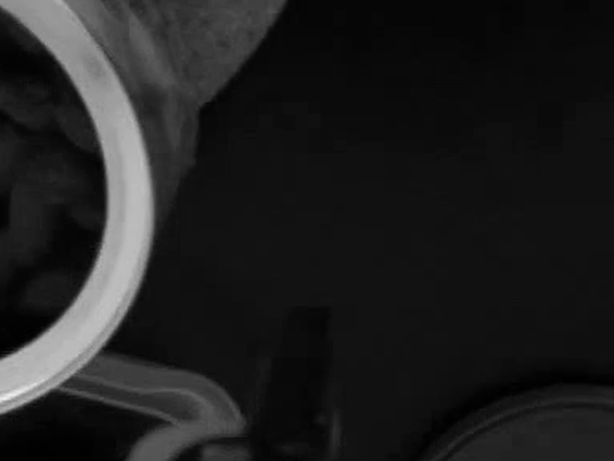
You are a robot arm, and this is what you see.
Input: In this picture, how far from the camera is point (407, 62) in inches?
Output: I'd say 10.1 inches.
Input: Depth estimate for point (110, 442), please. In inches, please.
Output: Its depth is about 10.3 inches.
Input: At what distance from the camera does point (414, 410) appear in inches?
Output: I'd say 11.3 inches.
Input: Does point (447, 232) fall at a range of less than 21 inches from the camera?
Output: Yes.
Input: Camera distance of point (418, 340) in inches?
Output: About 11.0 inches from the camera.
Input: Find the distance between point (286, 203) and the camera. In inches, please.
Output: 10.6 inches from the camera.
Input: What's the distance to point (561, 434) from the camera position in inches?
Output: Somewhere near 11.3 inches.
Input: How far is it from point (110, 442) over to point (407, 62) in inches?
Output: 4.2 inches
